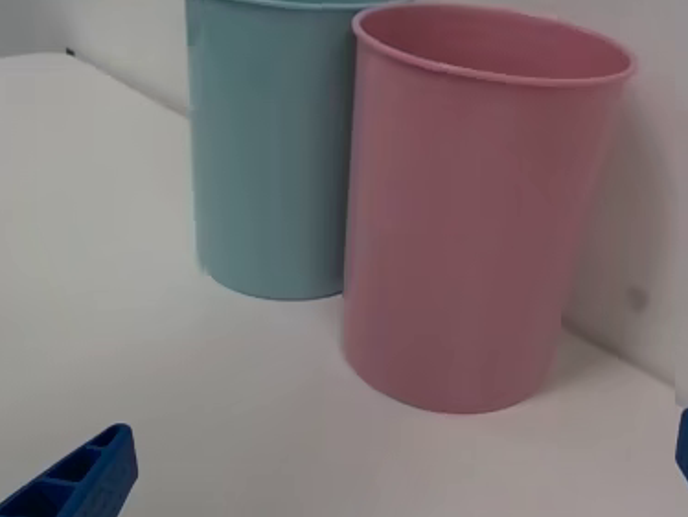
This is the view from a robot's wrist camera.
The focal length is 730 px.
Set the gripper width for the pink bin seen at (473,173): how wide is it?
The pink bin seen at (473,173): about 13.9 cm.
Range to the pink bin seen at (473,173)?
About 38.3 cm.
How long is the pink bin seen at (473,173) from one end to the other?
Around 26.5 cm long.
